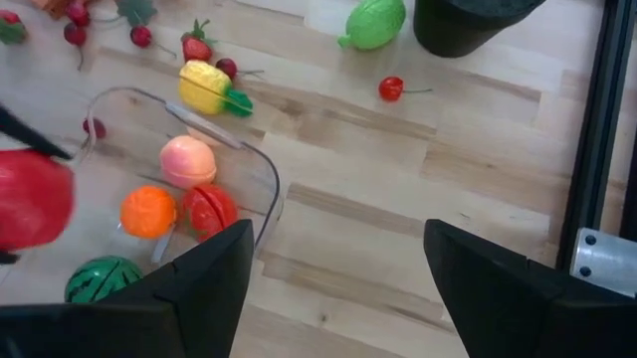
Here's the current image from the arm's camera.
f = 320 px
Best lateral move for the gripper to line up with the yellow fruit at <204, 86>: left.
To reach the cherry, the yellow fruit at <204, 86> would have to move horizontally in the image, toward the right.
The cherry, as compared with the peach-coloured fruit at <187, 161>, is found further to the right in the image.
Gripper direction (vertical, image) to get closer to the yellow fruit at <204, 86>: up.
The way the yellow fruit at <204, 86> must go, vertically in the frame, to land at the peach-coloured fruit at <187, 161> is down.
